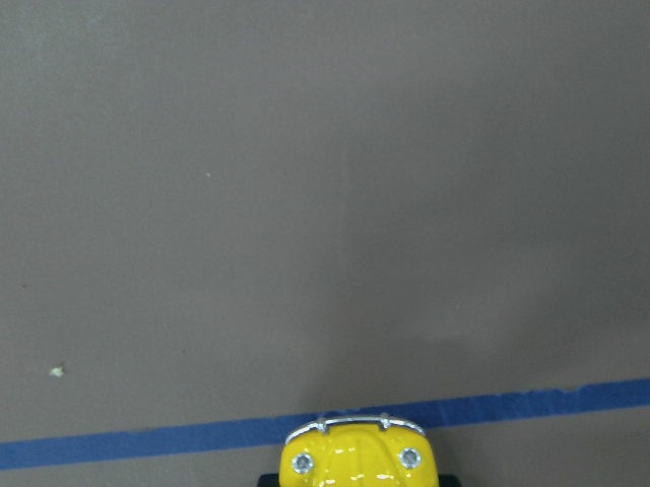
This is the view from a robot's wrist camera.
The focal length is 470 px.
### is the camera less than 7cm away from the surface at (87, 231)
no

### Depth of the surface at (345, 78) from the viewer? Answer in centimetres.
17cm

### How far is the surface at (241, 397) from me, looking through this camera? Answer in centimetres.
17cm

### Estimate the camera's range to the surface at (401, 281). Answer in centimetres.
17cm

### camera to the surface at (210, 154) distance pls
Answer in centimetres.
17cm

